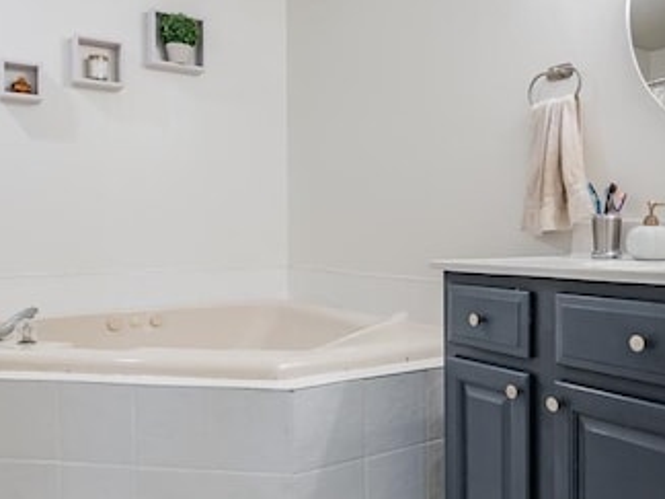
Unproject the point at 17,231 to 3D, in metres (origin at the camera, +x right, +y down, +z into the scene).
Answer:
(-1.30, -0.08, 2.86)

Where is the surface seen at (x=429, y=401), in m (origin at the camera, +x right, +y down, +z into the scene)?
(0.28, 0.43, 1.86)

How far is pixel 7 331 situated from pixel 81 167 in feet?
3.29

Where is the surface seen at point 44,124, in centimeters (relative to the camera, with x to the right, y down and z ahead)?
(-121, -53, 289)

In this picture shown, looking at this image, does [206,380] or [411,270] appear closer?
[206,380]

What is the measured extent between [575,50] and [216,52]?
1949mm

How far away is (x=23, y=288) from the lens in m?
2.86

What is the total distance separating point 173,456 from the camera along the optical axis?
5.66ft

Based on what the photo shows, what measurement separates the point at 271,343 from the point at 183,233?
68 centimetres

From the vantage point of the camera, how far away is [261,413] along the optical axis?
167 centimetres

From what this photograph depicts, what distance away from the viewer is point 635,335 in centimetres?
108

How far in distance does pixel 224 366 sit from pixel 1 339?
0.86m

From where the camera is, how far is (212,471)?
170cm

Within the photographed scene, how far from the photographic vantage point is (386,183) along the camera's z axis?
267 centimetres

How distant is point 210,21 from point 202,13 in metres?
0.05

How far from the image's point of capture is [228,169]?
331 centimetres

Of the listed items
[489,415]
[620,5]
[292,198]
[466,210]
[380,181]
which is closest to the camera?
[489,415]

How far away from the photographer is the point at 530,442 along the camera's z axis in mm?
1303

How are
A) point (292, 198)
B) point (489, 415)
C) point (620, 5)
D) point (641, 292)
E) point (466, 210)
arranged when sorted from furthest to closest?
point (292, 198)
point (466, 210)
point (620, 5)
point (489, 415)
point (641, 292)

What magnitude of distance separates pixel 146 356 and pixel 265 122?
184 centimetres

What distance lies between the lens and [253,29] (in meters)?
3.35

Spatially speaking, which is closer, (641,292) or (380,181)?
(641,292)

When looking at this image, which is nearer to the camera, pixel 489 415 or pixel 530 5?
pixel 489 415
